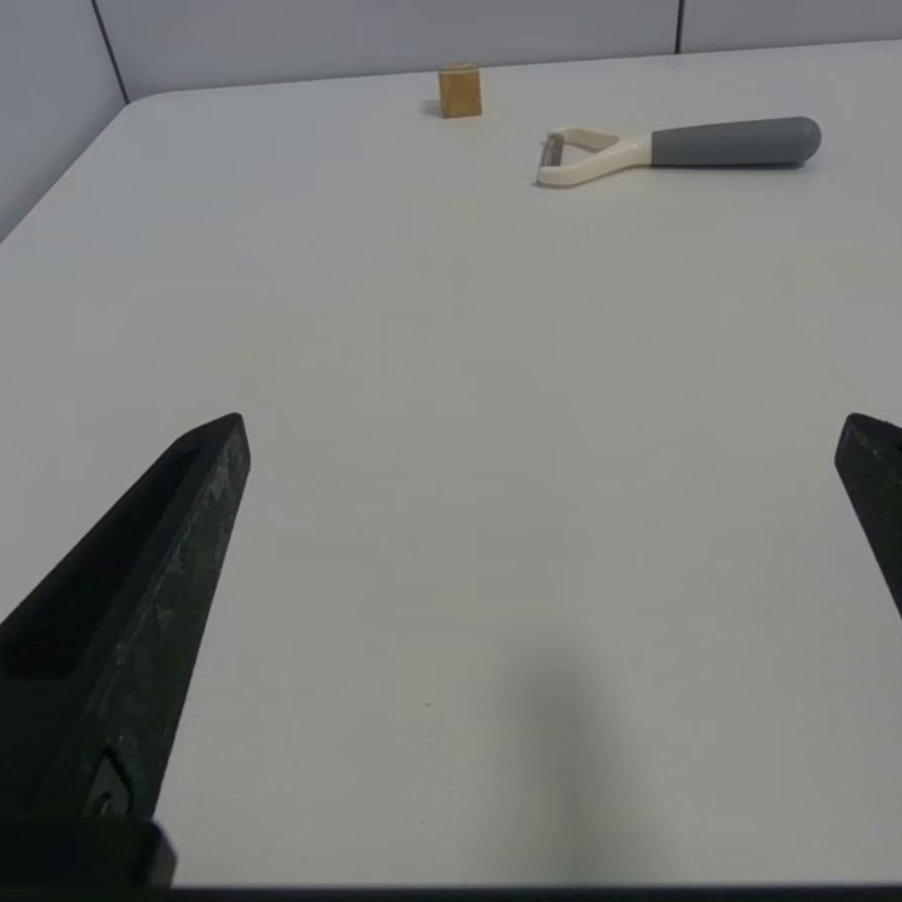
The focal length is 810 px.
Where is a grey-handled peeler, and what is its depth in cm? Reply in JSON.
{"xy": [768, 142], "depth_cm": 40.0}
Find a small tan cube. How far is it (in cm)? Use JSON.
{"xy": [456, 77], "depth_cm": 49.1}
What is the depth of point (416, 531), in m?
0.241
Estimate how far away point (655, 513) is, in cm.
23.9
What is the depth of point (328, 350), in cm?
31.7
